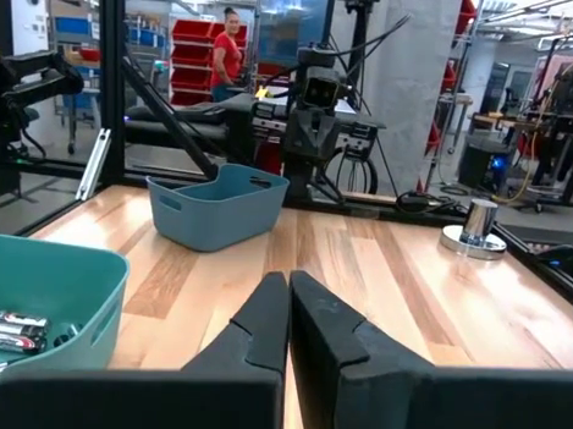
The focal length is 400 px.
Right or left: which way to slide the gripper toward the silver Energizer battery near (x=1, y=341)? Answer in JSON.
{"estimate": "left"}
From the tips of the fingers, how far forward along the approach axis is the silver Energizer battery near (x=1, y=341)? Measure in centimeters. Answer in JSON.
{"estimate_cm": 17.2}
